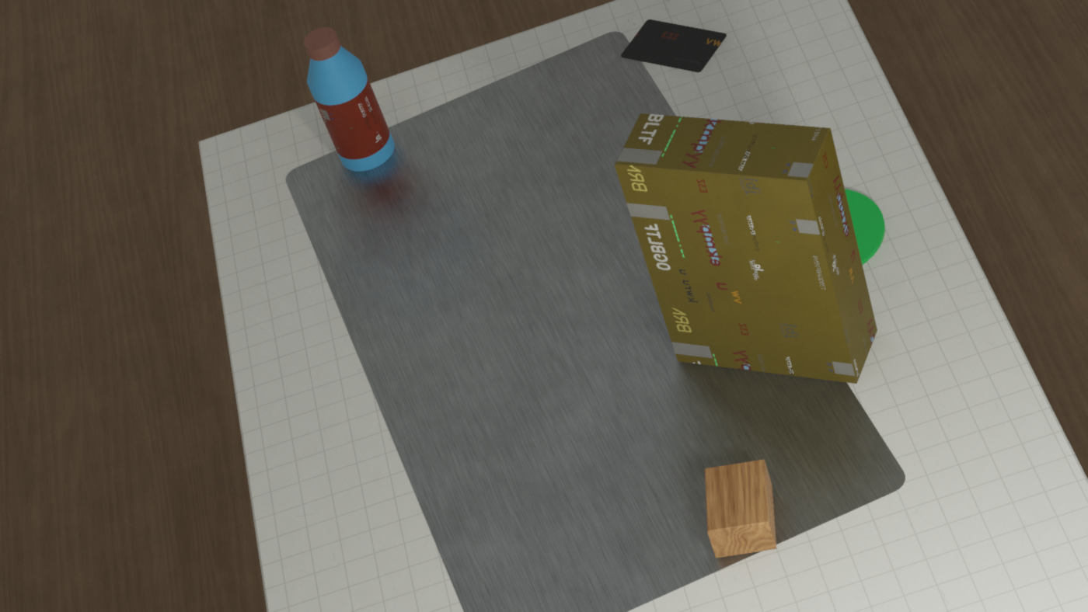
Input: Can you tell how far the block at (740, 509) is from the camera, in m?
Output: 1.74 m
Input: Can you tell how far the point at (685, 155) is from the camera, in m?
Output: 1.73 m
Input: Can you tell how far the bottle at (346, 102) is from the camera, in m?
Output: 2.11 m
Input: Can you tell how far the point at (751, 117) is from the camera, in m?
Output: 2.08 m
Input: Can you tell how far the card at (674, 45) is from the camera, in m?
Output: 2.17 m
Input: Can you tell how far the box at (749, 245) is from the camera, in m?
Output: 1.76 m
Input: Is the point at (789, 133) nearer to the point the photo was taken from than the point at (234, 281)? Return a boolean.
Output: True
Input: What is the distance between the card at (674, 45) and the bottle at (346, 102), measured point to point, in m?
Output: 0.31 m
